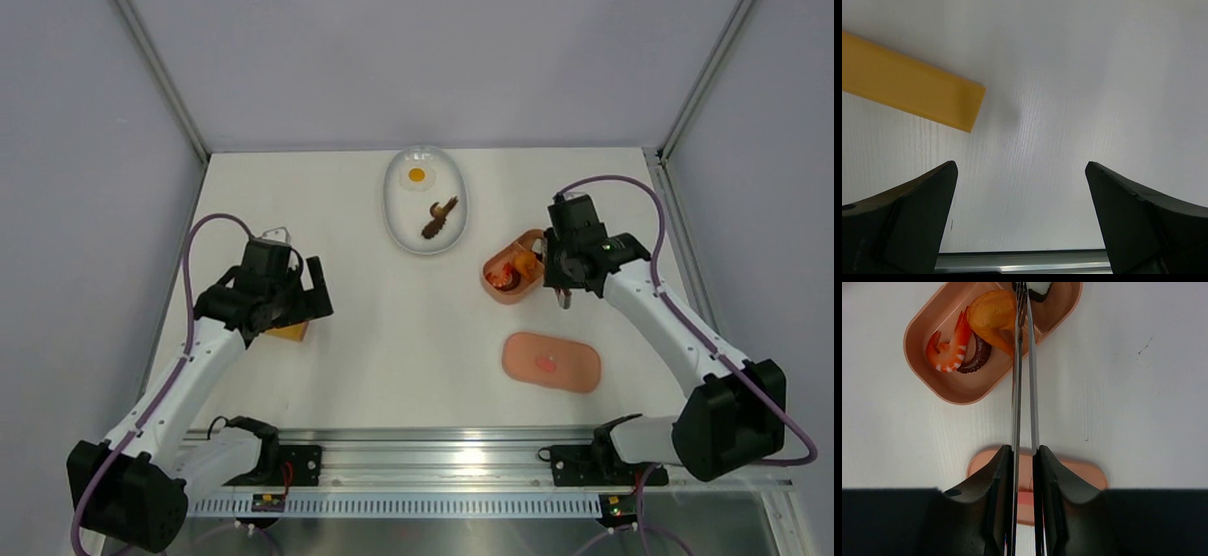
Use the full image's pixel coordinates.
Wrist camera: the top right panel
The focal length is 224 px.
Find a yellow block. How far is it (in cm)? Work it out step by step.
Pixel: (910, 88)
Opposite edges: (896, 108), (915, 59)
Size in pixels = √((915 - 896)² + (108 - 59)²) = 53 px
Real size ≈ 5.2 cm
Depth = focal length · real size / size in pixels = 224 · 5.2 / 53 = 22.0 cm
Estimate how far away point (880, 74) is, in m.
0.208
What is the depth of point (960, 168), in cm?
26.8
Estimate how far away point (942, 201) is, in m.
0.125
